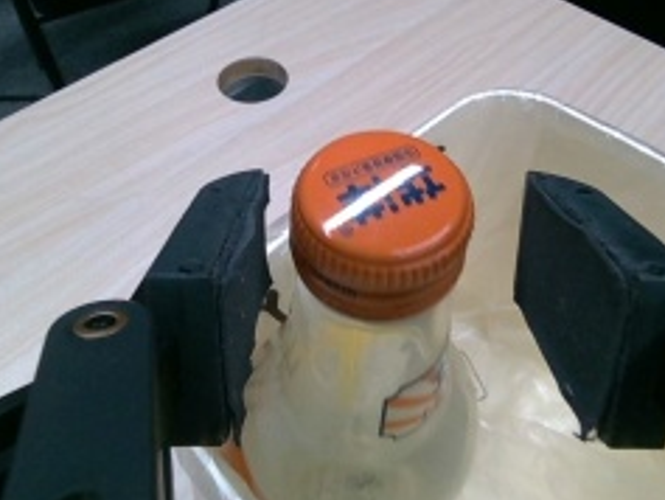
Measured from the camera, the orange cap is 8.7 cm away.
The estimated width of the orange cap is 2.7 cm.
